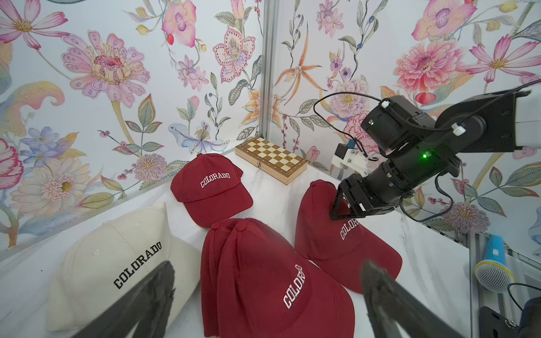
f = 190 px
Q: Which horizontal direction in the camera image points from the maroon cap at [339, 244] toward the cream fabric cap at [121, 251]: right or left?
A: left
Q: If crop_x is updated from the maroon cap at [339, 244]'s center x to the cream fabric cap at [121, 251]'s center x, does the crop move toward the left or right?
A: left
